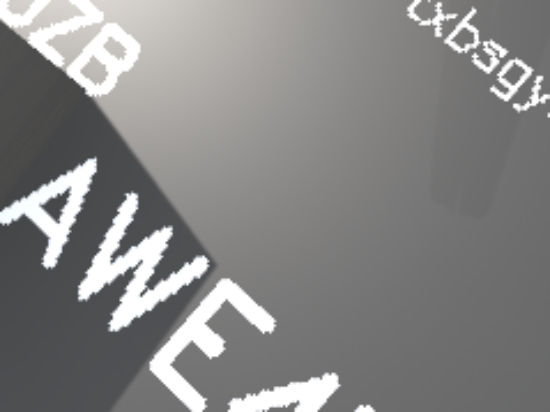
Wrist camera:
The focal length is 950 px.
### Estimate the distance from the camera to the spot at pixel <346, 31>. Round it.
7 inches

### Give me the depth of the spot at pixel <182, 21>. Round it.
8 inches

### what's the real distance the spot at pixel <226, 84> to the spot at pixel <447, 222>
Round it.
2 inches

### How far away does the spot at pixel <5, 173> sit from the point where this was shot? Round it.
8 inches

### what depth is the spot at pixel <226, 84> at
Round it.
7 inches

